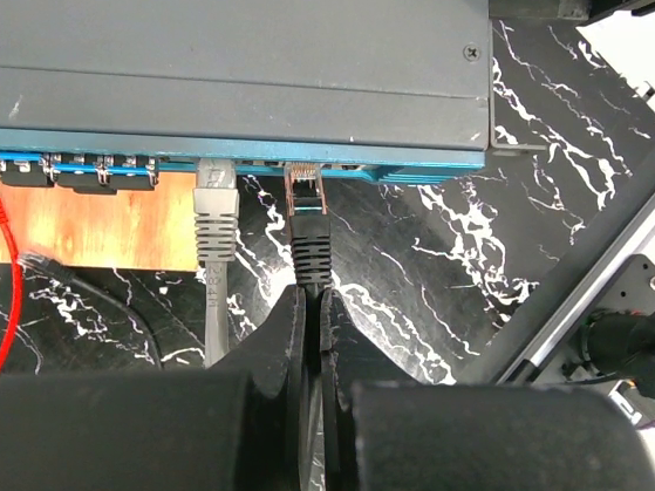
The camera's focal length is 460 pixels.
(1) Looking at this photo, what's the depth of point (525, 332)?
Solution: 47.1 centimetres
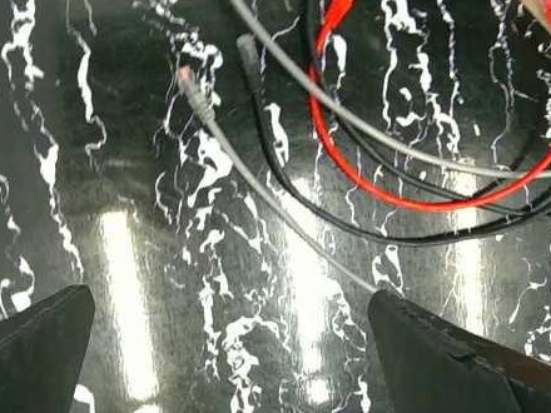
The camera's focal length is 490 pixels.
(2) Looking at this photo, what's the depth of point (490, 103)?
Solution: 42.5 centimetres
